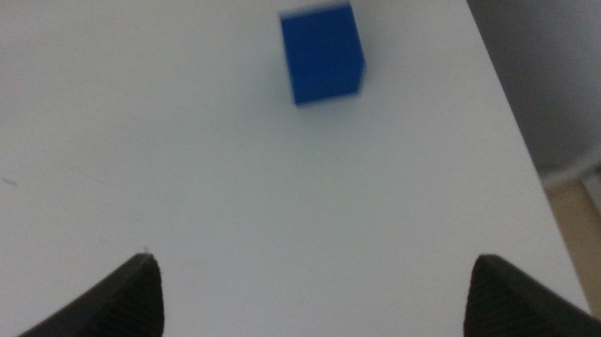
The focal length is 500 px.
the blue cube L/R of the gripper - right
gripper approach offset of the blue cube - 9 inches
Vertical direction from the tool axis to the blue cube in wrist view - up
